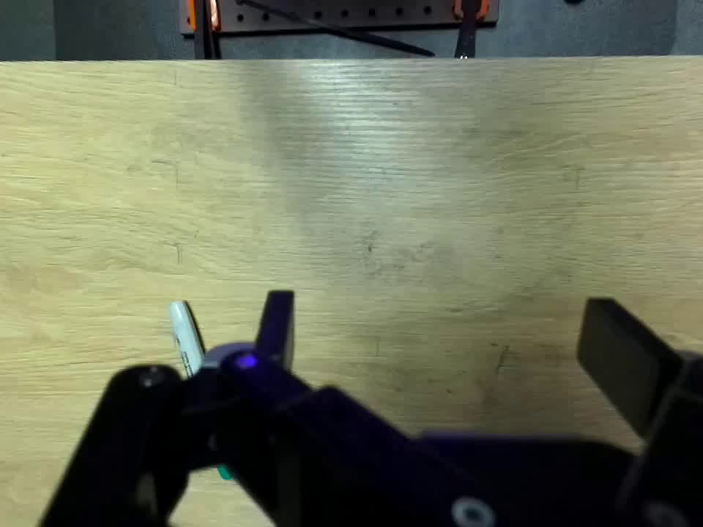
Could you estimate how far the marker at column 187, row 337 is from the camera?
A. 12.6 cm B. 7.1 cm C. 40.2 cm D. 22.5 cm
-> C. 40.2 cm
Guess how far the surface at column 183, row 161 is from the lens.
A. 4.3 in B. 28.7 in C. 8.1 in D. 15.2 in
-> D. 15.2 in
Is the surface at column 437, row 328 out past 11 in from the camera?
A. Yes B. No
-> A. Yes
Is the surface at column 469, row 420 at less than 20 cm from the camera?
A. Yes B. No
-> B. No
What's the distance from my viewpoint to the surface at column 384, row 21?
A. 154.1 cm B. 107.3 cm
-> B. 107.3 cm
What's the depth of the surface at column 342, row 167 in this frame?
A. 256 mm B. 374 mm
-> B. 374 mm
